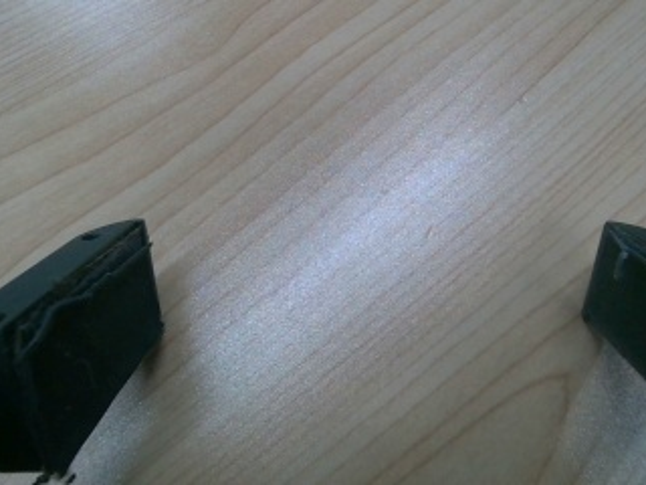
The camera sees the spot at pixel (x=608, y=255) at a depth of 8 cm.
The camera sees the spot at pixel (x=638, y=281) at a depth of 7 cm.
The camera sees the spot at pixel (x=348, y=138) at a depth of 11 cm.
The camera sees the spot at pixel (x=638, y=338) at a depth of 7 cm.
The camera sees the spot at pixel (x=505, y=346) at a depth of 9 cm.
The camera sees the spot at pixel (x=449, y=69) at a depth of 12 cm.
